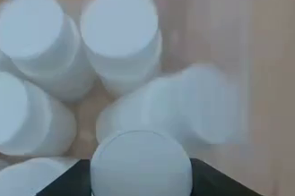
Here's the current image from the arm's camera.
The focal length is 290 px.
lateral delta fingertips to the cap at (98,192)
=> Left: 1.5 cm.
